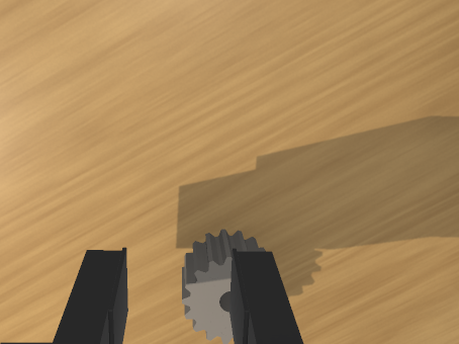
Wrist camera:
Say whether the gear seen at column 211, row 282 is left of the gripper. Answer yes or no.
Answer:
No.
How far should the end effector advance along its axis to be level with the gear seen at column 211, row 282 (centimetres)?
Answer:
Approx. 1.0 cm.
